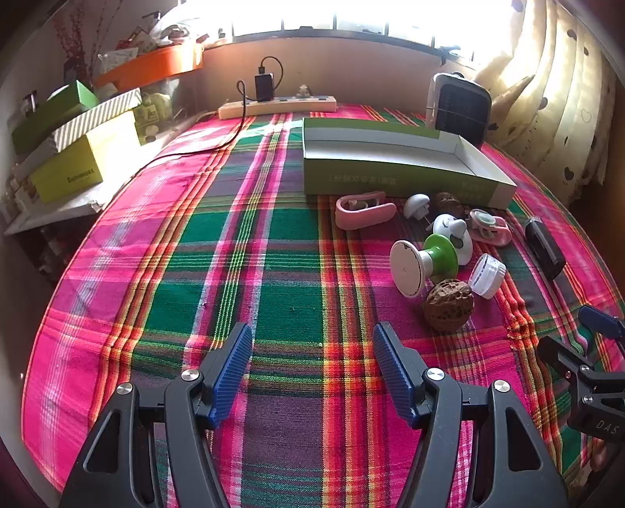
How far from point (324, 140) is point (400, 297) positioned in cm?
25.0

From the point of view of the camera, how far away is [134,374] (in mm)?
101

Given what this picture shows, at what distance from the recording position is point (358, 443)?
0.09m

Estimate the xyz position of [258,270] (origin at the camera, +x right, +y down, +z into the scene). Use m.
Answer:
(-0.035, 0.003, 0.153)

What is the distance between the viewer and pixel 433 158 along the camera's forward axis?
0.28m

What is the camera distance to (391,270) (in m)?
0.14

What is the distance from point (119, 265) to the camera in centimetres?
15.5

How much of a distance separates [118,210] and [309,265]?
0.24 m

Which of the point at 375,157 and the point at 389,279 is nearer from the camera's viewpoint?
the point at 389,279

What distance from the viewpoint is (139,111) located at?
38.1 cm

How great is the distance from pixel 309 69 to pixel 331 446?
719 millimetres

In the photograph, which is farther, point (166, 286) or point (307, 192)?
point (307, 192)

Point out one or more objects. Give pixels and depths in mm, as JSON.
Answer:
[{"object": "walnut", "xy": [449, 305], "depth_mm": 108}]

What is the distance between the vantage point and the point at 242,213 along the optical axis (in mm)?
193

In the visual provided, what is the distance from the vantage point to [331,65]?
0.47 metres

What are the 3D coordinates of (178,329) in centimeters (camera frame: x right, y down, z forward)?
(-7.9, 3.8, 12.4)

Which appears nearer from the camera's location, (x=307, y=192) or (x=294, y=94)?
(x=307, y=192)

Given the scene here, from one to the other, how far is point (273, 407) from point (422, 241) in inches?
6.04
